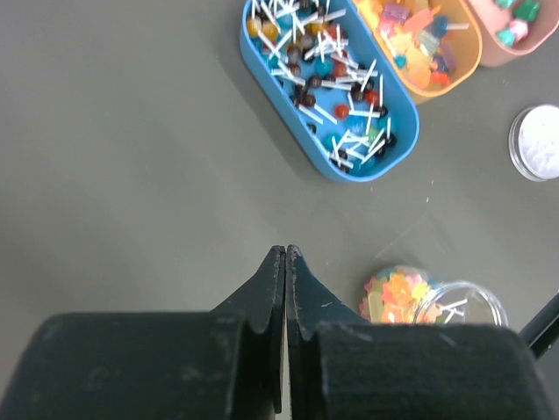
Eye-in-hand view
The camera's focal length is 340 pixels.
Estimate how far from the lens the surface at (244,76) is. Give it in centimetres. 32.3 cm
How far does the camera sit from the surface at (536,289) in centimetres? 39.4 cm
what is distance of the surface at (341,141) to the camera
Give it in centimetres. 31.8 cm
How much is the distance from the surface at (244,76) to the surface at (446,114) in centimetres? 22.1 cm
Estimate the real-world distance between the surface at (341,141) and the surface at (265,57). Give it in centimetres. 10.1 cm
